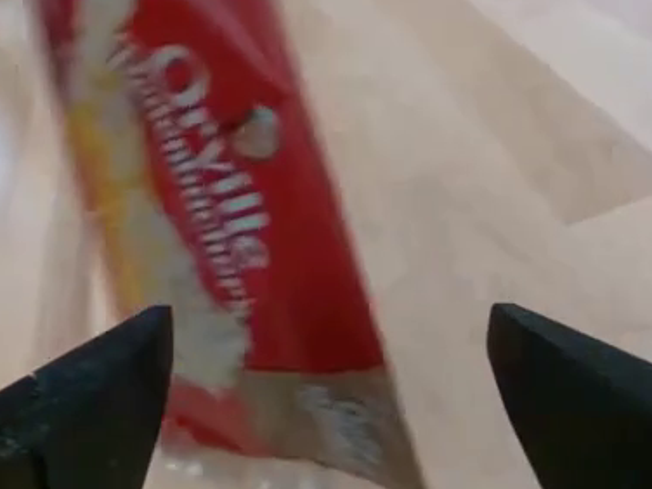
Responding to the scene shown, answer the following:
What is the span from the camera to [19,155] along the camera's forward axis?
31.2 cm

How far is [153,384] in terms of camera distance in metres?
0.092

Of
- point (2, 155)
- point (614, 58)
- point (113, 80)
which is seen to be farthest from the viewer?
point (2, 155)

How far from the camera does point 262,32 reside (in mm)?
112

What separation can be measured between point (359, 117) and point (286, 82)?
16.4cm

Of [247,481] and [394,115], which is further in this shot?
[394,115]

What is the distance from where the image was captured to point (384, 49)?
1.012ft

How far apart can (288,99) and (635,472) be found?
0.084 metres

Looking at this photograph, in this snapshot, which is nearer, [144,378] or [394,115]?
[144,378]

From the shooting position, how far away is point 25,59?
15.71 inches

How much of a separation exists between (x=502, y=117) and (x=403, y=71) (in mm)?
63

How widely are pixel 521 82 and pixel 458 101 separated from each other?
30 mm

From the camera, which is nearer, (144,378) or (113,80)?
(144,378)

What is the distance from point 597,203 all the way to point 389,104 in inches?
4.17

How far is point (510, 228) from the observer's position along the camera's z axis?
212 millimetres

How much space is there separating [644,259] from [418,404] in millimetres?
90

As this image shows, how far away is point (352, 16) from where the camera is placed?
34.1 cm

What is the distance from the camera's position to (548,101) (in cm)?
25.4

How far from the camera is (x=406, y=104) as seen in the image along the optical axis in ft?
0.892

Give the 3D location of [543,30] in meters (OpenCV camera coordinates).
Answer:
(0.109, -0.108, 0.291)

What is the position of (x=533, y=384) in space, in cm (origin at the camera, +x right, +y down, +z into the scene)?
(3.3, 2.3, 9.5)

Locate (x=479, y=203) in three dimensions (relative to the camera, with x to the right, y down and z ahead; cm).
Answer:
(5.8, -1.6, 22.2)

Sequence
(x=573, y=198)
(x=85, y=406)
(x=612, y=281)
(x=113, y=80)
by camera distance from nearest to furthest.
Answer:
1. (x=85, y=406)
2. (x=113, y=80)
3. (x=612, y=281)
4. (x=573, y=198)
